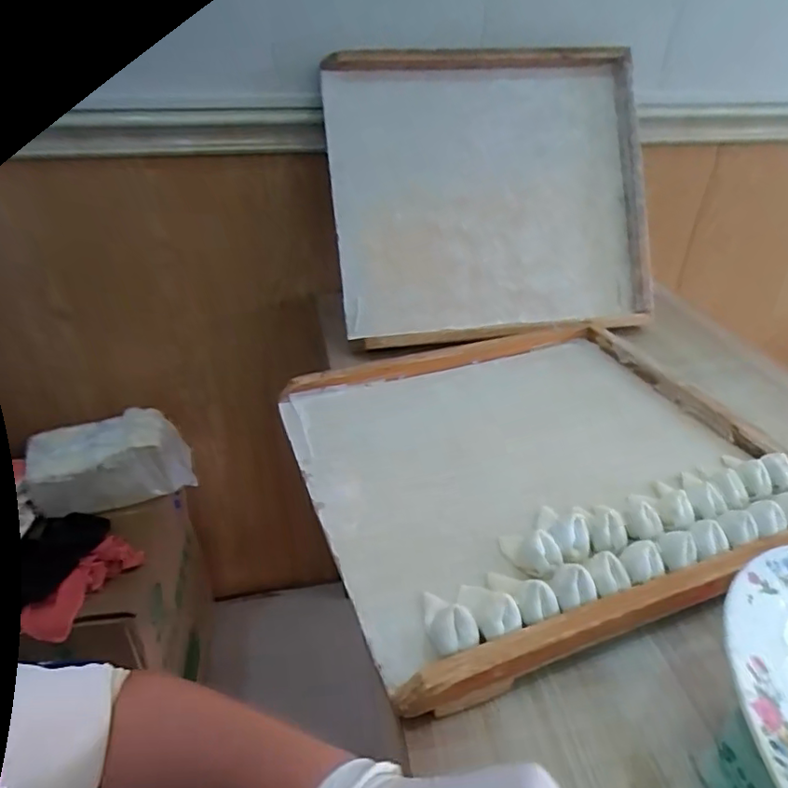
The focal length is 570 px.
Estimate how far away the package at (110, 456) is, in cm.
94.0
